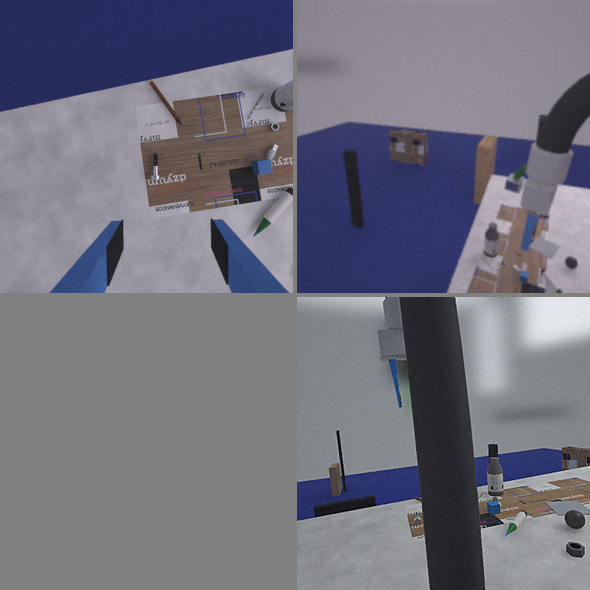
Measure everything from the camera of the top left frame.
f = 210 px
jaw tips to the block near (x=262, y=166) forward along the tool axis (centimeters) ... 27.8
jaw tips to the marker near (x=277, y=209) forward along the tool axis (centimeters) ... 28.0
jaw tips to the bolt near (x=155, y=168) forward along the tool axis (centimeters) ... 28.3
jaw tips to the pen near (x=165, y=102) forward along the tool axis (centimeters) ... 30.1
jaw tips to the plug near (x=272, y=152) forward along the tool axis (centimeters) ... 29.6
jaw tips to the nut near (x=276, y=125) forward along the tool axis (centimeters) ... 30.8
